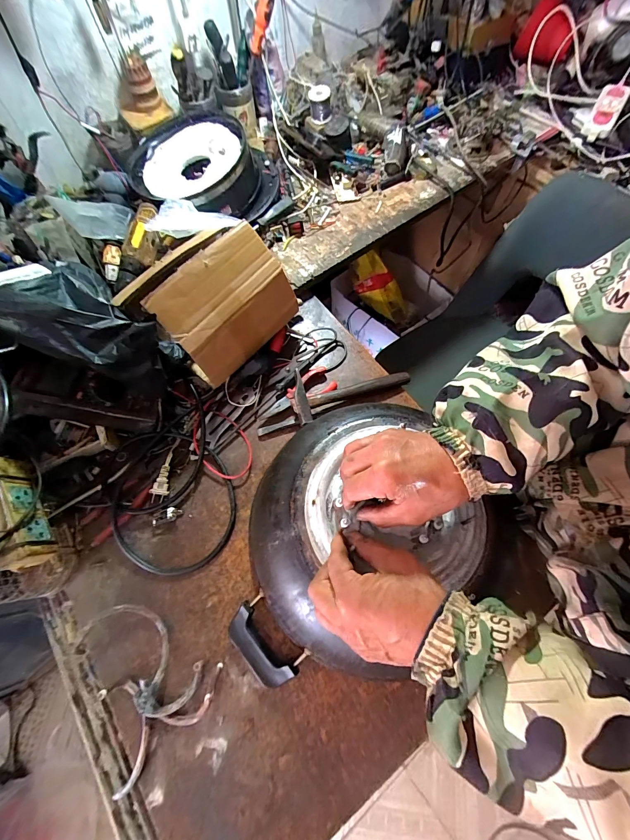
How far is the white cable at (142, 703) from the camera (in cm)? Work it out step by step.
Edges: (215, 687), (112, 797)
Real size across the view ~ 18.1 cm
Size in the image = sqrt((215 - 112)**2 + (797 - 687)**2) = 151 px
Focal length ~ 330 px
Depth = focal length * real size / size in the image = 330 * 18.1 / 151 = 39.6 cm
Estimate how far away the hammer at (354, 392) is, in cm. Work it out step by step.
Edges: (297, 415), (407, 373)
Real size across the view ~ 19.8 cm
Size in the image = sqrt((407 - 297)**2 + (415 - 373)**2) = 118 px
Depth = focal length * real size / size in the image = 330 * 19.8 / 118 = 55.4 cm
